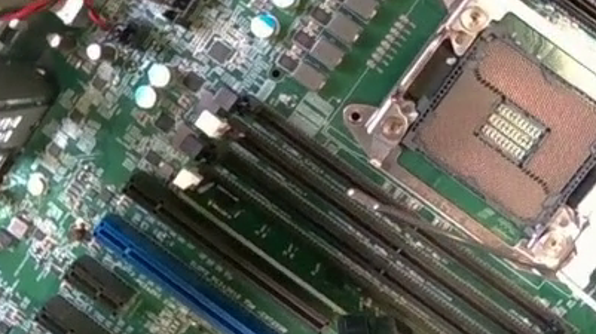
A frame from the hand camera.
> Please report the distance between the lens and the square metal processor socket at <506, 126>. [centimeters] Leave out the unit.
20.6
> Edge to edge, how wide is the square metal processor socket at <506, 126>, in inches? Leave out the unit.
2.3
